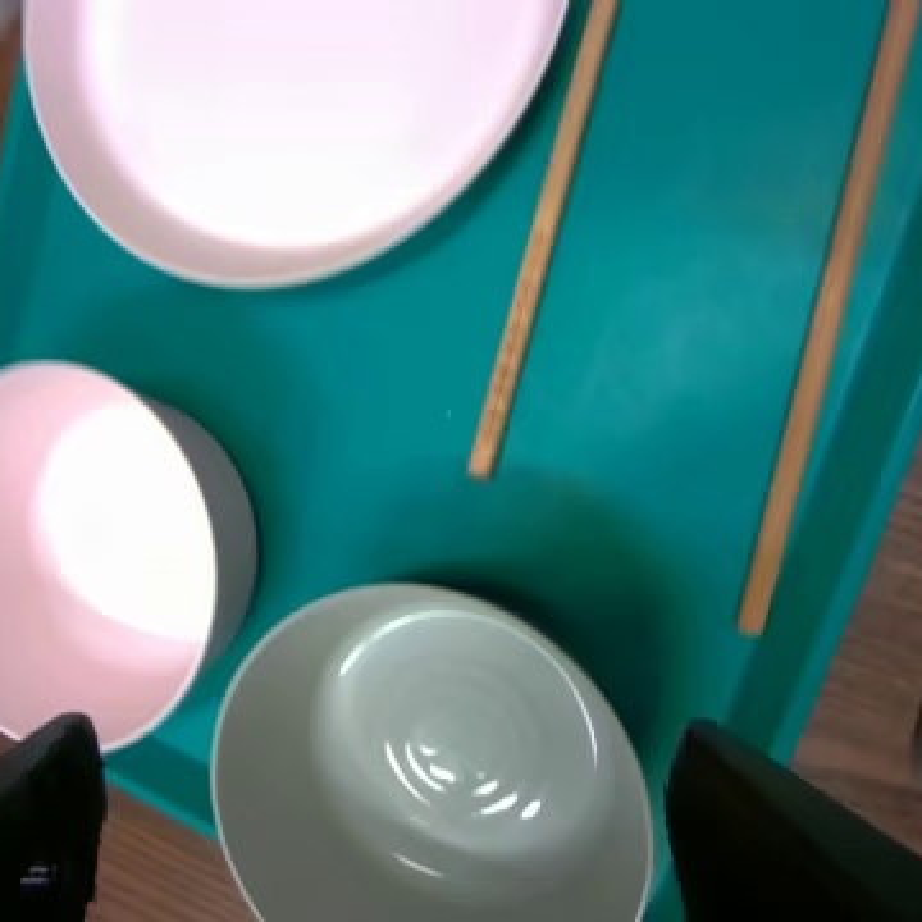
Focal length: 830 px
**Suppose two grippers wait at opposite side edges of the image. Which one, left or right, has the shorter reach to the smaller plate near (272, 129)?**
Left

**Of the right or left border of the picture, which does the smaller plate near (272, 129) sit nearer to?**
Left

